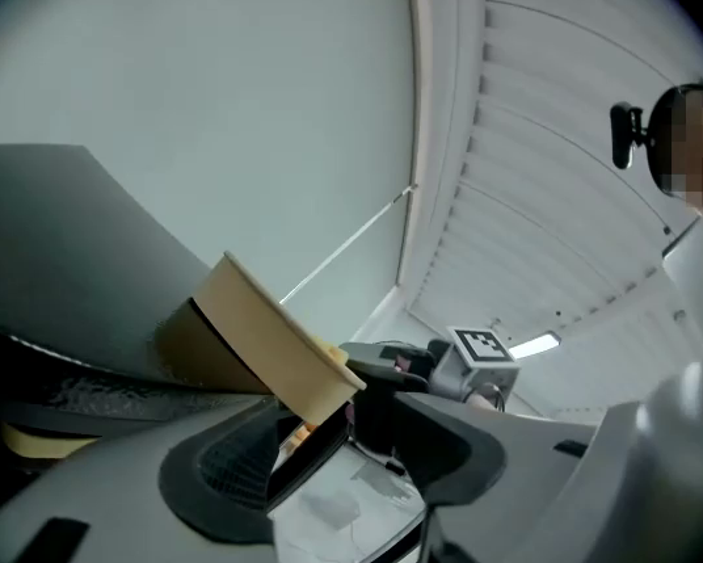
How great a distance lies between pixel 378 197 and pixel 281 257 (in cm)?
82.6

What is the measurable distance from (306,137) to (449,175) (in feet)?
4.37

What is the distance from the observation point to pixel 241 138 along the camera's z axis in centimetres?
52.6

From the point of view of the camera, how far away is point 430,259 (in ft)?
8.64

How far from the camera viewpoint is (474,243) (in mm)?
1995

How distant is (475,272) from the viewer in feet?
7.39

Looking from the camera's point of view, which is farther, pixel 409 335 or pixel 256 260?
pixel 409 335

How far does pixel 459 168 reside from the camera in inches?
59.43

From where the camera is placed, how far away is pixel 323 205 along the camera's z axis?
101.4 centimetres

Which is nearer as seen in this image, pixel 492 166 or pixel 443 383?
pixel 443 383

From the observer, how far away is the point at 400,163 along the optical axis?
1.34 m

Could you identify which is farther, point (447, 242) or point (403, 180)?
point (447, 242)

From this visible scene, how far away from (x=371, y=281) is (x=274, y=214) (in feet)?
4.91

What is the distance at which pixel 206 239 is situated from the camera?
0.62 m

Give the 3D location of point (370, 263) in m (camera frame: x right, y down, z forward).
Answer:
(0.180, -0.175, 1.876)

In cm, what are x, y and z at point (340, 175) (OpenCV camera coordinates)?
(-5.3, -55.7, 98.1)

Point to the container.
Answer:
(272, 345)

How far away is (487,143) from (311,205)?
1445 millimetres
